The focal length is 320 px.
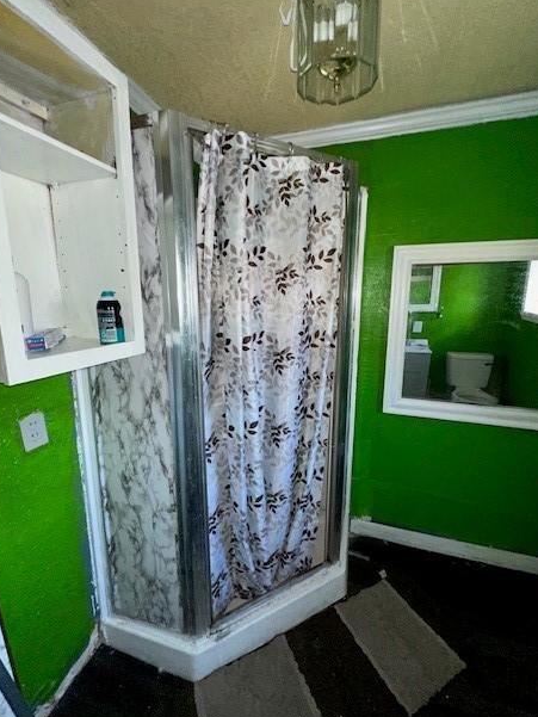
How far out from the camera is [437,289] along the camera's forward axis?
5.65 ft

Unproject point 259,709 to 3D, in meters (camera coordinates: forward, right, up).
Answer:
(1.20, -0.04, -1.28)

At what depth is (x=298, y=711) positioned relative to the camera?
119 cm

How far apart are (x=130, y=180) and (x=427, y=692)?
6.80 ft

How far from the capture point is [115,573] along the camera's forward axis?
135 cm

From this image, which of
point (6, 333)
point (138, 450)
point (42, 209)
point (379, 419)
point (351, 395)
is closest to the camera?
point (6, 333)

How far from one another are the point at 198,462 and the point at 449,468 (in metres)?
1.46

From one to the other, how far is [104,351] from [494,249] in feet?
5.91

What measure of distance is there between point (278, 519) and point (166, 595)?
51cm

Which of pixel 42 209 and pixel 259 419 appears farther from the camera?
pixel 259 419

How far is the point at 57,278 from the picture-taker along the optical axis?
3.21 feet

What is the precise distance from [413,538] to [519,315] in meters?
1.41

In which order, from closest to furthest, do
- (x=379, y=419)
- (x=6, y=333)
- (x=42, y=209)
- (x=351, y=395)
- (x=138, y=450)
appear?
1. (x=6, y=333)
2. (x=42, y=209)
3. (x=138, y=450)
4. (x=351, y=395)
5. (x=379, y=419)

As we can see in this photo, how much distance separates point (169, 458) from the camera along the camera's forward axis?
112cm

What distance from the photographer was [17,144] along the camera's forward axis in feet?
2.33

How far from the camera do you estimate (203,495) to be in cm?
116

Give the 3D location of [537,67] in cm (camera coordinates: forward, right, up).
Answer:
(123, 106, 116)

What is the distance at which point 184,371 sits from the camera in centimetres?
106

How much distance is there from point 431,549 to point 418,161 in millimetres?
2199

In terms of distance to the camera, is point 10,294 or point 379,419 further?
point 379,419

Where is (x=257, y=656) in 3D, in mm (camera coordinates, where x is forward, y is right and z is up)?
(1357, -50, -1241)

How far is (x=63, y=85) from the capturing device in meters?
0.85

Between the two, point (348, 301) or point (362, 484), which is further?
point (362, 484)
